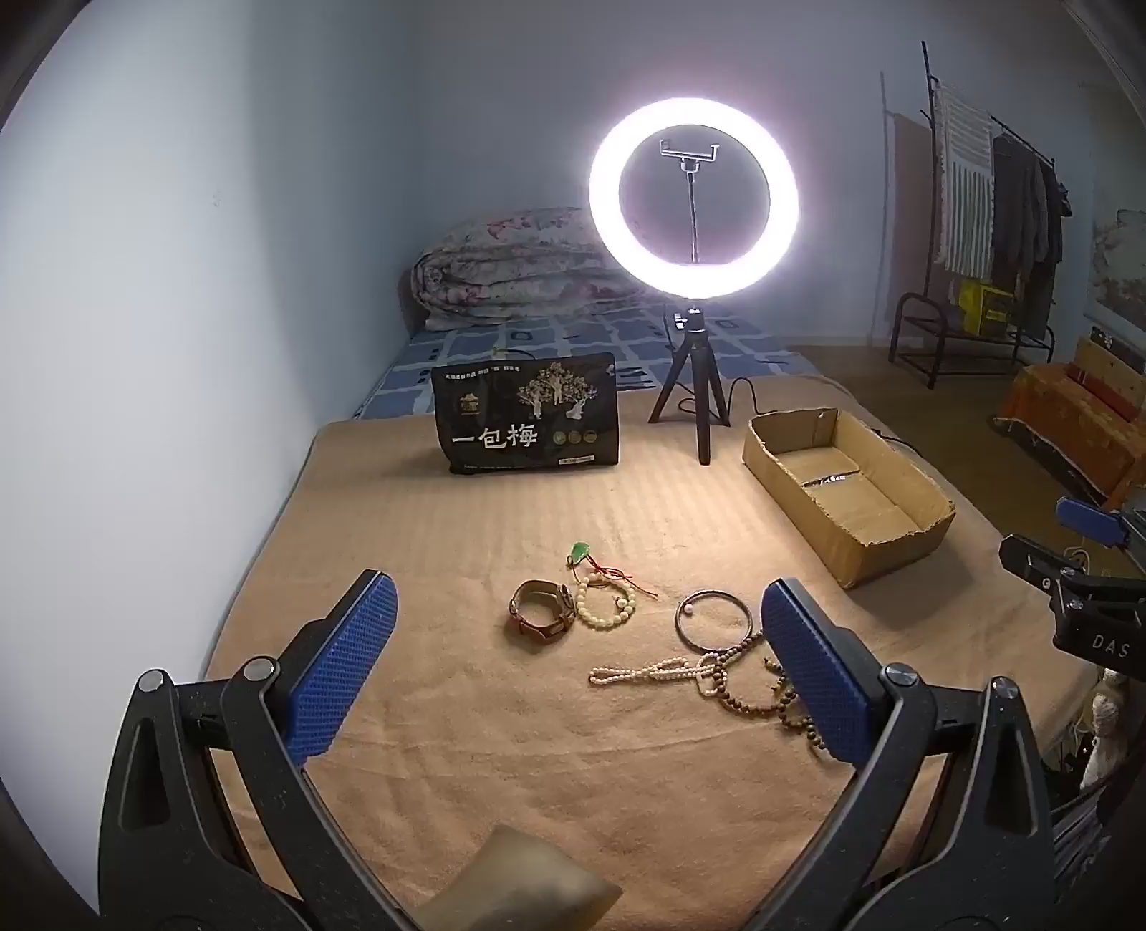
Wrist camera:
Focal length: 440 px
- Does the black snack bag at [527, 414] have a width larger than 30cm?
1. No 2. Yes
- 1
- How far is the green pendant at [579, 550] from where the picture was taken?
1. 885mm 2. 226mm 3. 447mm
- 3
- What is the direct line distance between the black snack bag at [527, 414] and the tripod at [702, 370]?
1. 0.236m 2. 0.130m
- 1
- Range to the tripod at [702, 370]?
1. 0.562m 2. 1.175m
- 1
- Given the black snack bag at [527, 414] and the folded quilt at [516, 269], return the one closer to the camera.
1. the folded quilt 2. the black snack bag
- 2
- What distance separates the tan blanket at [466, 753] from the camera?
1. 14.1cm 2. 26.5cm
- 2
